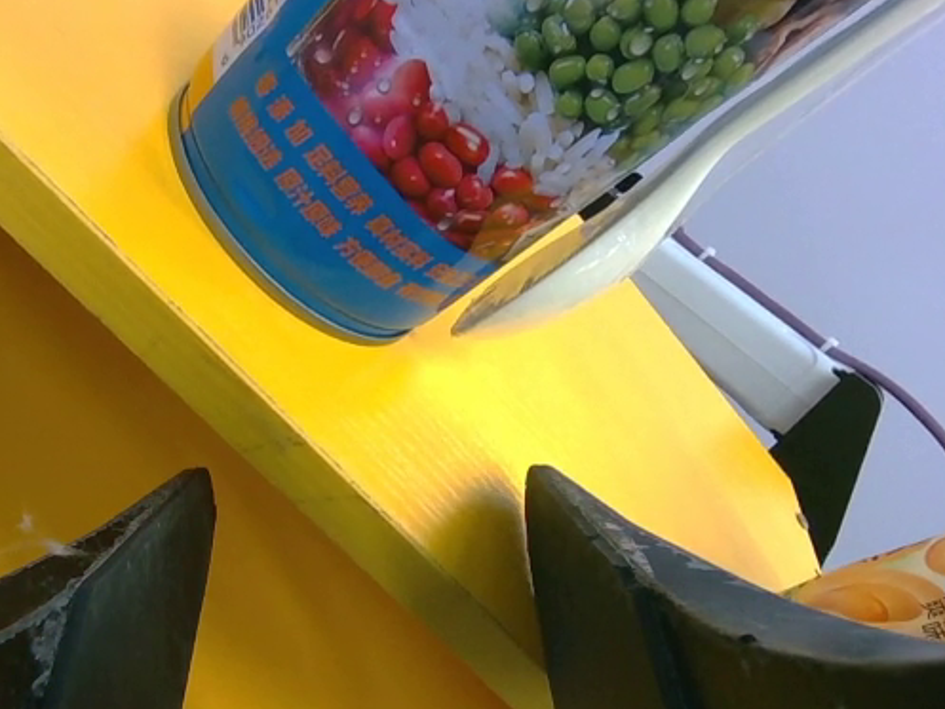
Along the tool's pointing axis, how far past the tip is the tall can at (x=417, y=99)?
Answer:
22 millimeters
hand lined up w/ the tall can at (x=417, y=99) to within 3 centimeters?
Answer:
No
